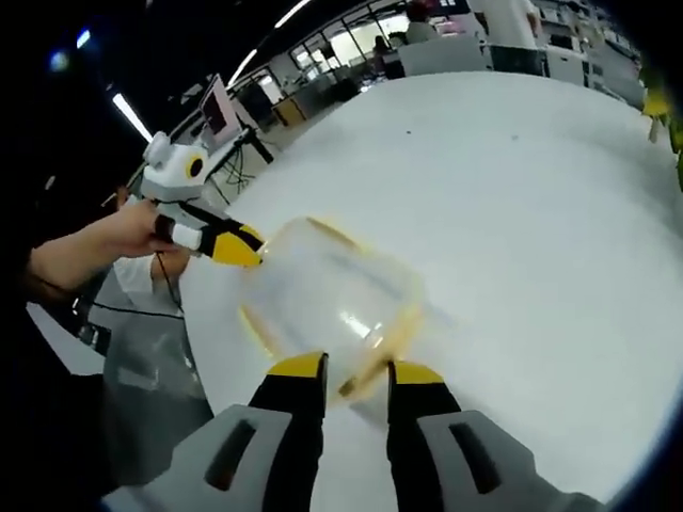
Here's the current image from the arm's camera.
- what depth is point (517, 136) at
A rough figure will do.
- 25 centimetres
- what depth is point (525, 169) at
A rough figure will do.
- 22 centimetres
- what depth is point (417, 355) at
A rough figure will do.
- 17 centimetres
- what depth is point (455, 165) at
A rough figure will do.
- 28 centimetres
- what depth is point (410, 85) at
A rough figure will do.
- 64 centimetres
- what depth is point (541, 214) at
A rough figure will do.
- 18 centimetres
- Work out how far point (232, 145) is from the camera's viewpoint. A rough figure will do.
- 60 centimetres
